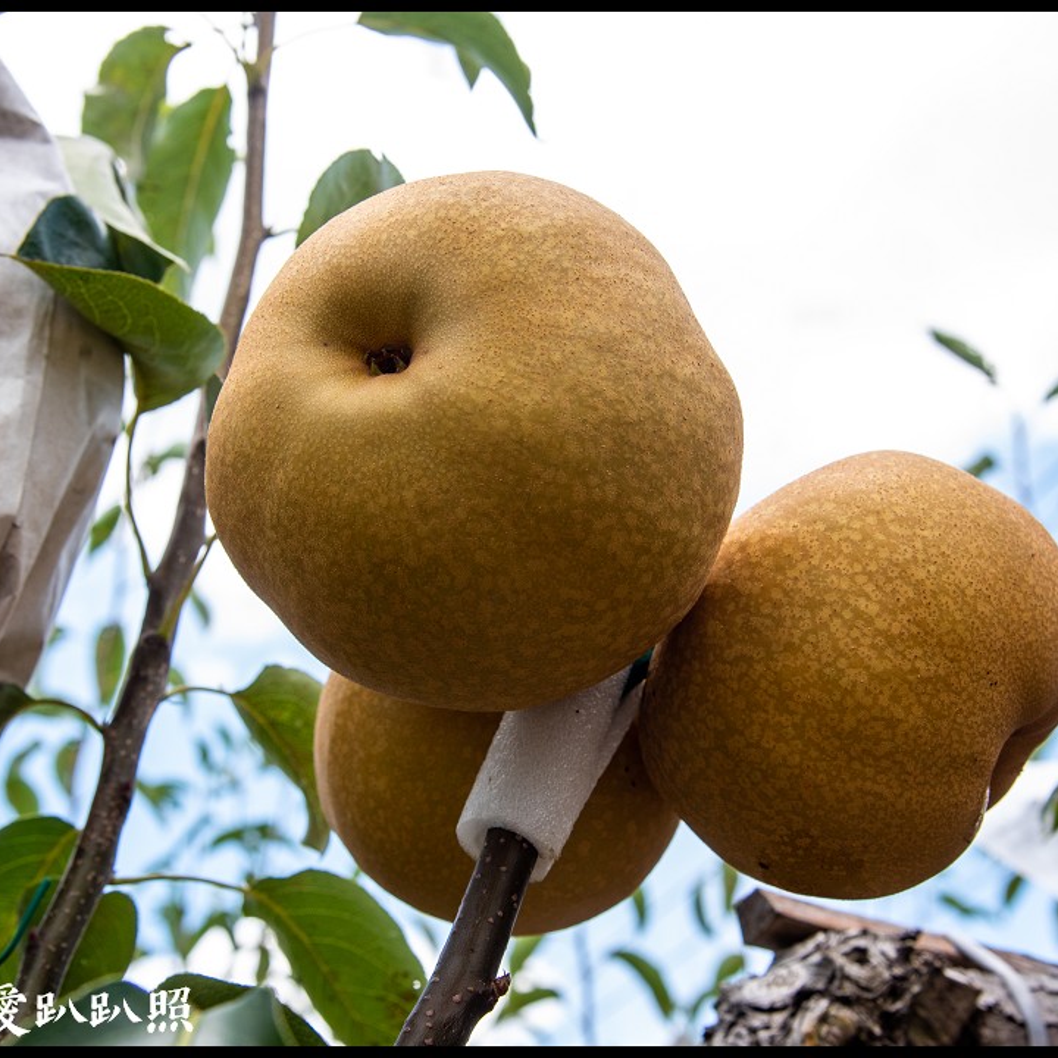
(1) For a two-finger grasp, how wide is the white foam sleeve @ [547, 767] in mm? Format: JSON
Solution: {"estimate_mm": 23}
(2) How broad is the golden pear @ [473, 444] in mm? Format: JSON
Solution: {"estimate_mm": 97}
